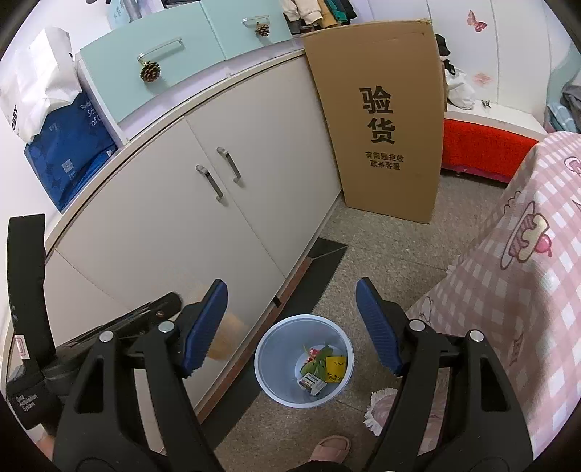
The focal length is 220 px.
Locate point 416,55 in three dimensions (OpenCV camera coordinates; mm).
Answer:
(349, -475, 422)

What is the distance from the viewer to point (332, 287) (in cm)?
83.6

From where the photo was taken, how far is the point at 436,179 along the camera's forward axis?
0.706 meters

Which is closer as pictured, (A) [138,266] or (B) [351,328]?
(A) [138,266]

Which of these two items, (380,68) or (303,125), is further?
(303,125)

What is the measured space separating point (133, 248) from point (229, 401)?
0.671m

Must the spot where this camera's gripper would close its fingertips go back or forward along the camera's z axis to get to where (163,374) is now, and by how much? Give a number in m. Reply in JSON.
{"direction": "back", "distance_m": 0.082}

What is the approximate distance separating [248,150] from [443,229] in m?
0.852

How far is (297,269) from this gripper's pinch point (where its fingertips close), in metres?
0.793

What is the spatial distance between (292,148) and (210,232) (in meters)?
0.382

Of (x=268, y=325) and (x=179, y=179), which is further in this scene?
(x=268, y=325)

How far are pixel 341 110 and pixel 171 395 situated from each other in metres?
0.837

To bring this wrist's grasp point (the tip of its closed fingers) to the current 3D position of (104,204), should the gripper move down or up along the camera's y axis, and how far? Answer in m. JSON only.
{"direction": "up", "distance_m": 0.070}

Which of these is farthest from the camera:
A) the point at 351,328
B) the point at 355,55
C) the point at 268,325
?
the point at 268,325

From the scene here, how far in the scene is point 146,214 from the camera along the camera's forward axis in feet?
1.227

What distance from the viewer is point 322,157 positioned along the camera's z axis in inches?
34.09

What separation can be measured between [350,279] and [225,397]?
683 millimetres

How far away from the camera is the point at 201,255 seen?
508 millimetres

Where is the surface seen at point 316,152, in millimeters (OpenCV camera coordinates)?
(92, -272, 824)

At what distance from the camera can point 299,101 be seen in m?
0.670

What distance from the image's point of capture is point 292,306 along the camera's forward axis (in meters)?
0.836

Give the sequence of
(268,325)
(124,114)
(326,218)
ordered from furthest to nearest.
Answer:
(326,218) > (268,325) > (124,114)

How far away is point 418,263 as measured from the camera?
771 mm

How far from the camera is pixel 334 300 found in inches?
31.25

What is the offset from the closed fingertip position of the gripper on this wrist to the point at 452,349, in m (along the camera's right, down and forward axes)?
(0.058, 0.010, -0.072)

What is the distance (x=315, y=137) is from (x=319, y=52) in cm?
32.2

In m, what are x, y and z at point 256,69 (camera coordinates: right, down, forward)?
(-0.098, -0.415, 0.497)
